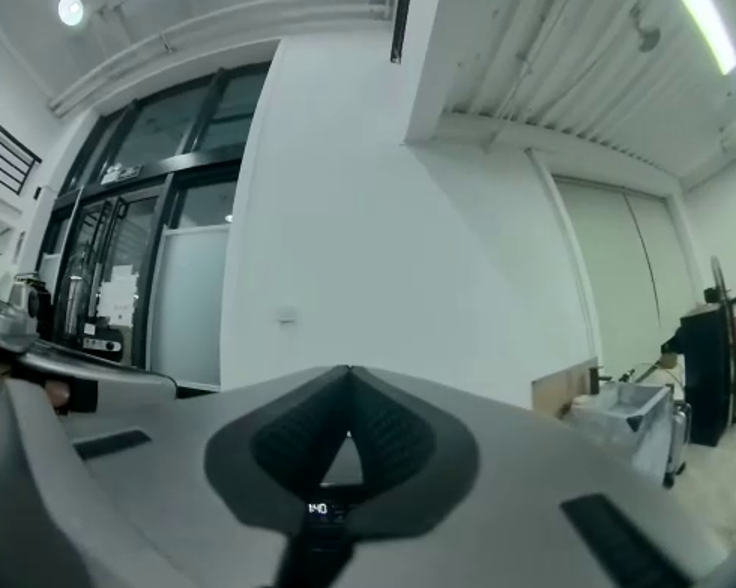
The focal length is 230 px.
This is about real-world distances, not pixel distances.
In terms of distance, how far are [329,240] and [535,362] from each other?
4.627 feet

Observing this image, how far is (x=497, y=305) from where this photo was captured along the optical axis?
4.052 feet

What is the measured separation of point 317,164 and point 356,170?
10.52 inches

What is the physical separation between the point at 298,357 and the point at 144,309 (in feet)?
4.581

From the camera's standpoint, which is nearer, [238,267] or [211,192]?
[238,267]

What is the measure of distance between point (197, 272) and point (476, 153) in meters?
2.353

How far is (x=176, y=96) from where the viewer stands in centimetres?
188.6

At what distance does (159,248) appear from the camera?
1.471 meters

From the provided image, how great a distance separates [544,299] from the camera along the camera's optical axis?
4.159 feet

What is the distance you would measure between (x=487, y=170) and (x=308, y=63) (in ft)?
6.731

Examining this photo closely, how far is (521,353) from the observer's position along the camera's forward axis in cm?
119.8

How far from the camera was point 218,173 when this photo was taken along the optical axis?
1.630m

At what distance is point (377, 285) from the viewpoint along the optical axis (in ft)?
3.949

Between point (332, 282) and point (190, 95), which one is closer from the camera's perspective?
point (332, 282)

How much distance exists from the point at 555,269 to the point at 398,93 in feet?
5.556

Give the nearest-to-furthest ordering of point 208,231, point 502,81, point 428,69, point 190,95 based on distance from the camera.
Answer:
1. point 428,69
2. point 502,81
3. point 208,231
4. point 190,95

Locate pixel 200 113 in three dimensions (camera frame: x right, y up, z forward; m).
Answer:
(-2.009, 2.104, 1.765)

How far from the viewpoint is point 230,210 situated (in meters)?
1.655

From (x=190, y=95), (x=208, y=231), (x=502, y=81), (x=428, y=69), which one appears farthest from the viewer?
(x=190, y=95)

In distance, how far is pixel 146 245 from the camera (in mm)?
1387

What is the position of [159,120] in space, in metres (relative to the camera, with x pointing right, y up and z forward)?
(-2.834, 2.251, 1.790)

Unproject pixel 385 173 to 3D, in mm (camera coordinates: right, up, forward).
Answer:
(120, 776, 1332)

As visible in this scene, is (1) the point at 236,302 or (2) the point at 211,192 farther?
(2) the point at 211,192
